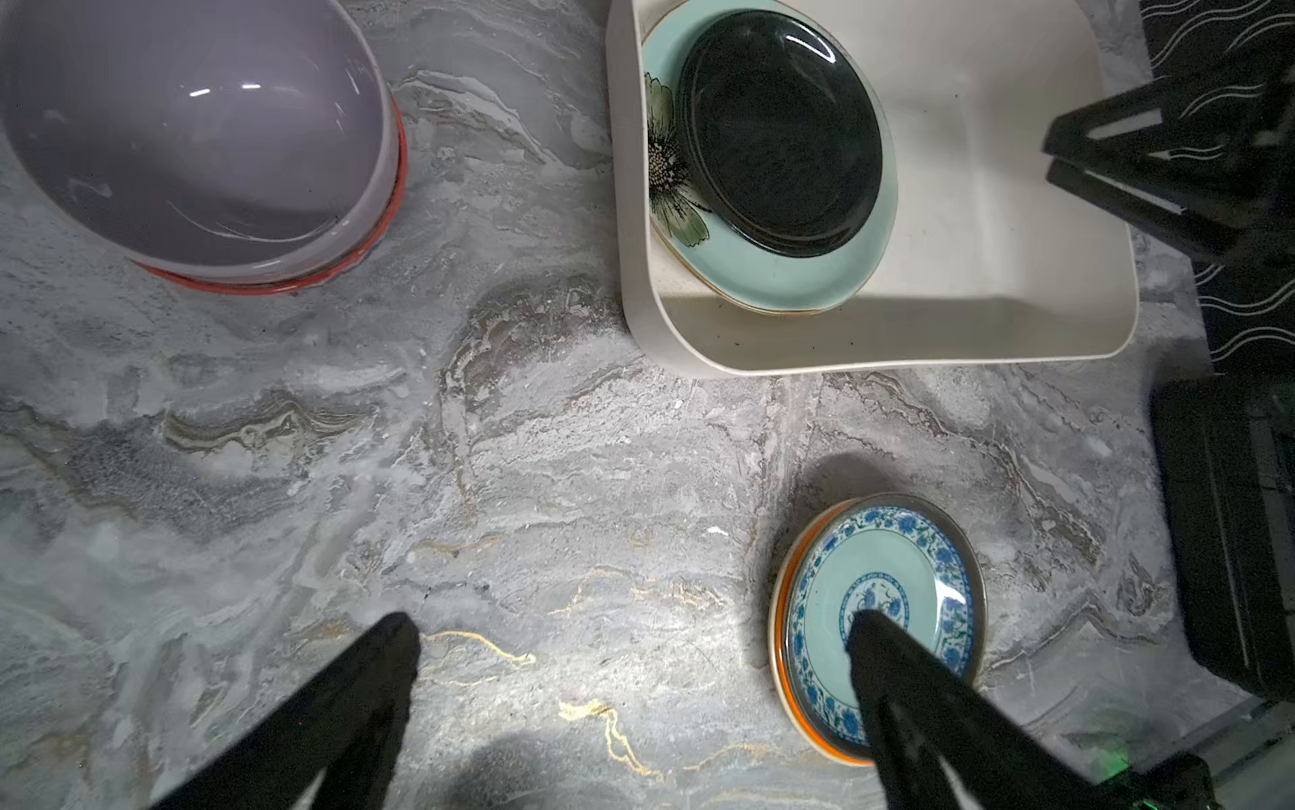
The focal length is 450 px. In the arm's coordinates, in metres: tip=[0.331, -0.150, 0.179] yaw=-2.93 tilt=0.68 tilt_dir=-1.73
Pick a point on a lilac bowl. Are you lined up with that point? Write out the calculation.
Lilac bowl: pixel (188, 133)
Spot straight below the gripper: (546, 527)
Gap right in the picture ~ -0.161 m
Gap up in the picture ~ 0.164 m
Picture right, in the arm's axes = (cos(yaw), sin(yaw)) = (cos(-2.93), sin(-2.93)) = (-0.978, -0.210)
Picture up, in the arm's axes = (-sin(yaw), cos(yaw)) = (0.210, -0.978)
Move = gap right * picture right + gap up * picture up = -0.161 * (-0.978, -0.210) + 0.164 * (0.210, -0.978) = (0.192, -0.127) m
New position = tip + move = (0.331, -0.150) + (0.192, -0.127) = (0.523, -0.277) m
Distance to move = sqrt(0.192**2 + (-0.127)**2) = 0.230 m
Lined up (within 0.02 m)? 0.230 >= 0.02, so no
